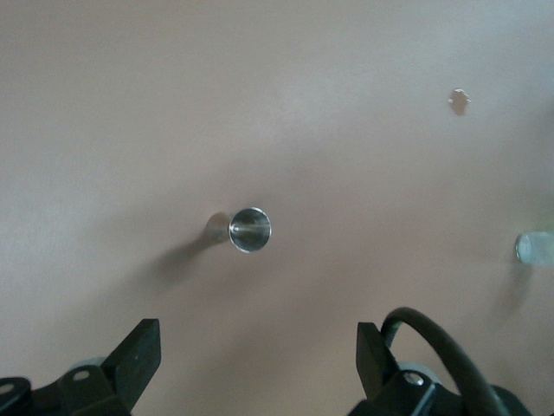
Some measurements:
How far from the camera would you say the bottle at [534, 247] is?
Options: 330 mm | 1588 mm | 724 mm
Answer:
724 mm
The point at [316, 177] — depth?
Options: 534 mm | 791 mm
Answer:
534 mm
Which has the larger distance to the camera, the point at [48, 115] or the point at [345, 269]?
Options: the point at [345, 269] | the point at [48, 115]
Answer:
the point at [345, 269]
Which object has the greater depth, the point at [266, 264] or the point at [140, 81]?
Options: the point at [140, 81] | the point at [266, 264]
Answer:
the point at [266, 264]
